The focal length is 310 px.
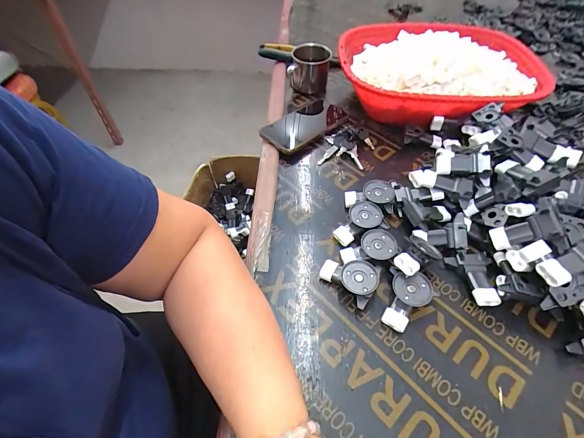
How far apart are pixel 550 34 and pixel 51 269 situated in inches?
44.22

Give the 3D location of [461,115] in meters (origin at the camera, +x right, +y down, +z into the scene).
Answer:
(0.277, -0.169, 0.505)

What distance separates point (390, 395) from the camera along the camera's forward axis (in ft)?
1.01

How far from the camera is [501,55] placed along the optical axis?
0.59 metres

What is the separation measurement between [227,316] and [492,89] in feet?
1.75

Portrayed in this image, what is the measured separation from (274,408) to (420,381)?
0.16 metres

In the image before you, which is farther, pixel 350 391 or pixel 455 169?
pixel 455 169

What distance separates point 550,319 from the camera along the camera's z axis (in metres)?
0.36

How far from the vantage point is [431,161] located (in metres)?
0.52

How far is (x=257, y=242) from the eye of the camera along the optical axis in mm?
408

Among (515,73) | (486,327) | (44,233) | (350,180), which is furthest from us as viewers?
(515,73)

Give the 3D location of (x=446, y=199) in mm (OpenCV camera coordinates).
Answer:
(216, -28, 432)

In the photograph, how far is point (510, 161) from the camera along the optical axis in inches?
16.05

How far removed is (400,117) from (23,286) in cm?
55.2

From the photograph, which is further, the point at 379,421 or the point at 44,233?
the point at 379,421

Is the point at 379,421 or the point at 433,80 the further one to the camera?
the point at 433,80

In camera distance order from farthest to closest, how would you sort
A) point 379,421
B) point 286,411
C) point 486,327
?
point 486,327, point 379,421, point 286,411

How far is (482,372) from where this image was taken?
321mm

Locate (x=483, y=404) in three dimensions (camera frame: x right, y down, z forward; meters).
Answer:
(0.188, 0.183, 0.305)

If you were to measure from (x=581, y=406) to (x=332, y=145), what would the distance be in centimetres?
43.4

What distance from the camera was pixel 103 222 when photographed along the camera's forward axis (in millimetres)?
241

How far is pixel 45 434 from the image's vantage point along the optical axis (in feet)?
0.60

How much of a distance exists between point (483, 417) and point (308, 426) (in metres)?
0.18
